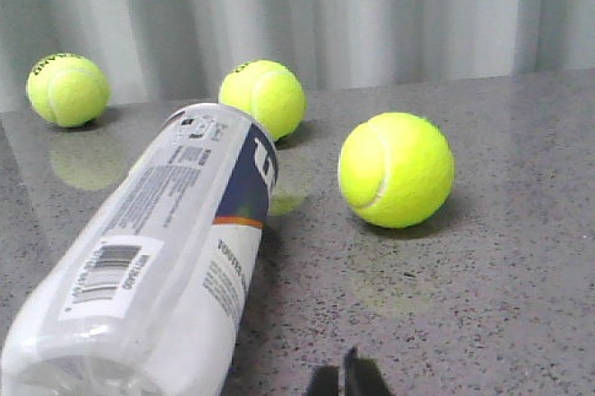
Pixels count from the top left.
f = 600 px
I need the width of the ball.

3 inches

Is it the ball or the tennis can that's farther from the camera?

the ball

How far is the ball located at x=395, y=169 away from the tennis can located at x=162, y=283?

6 inches

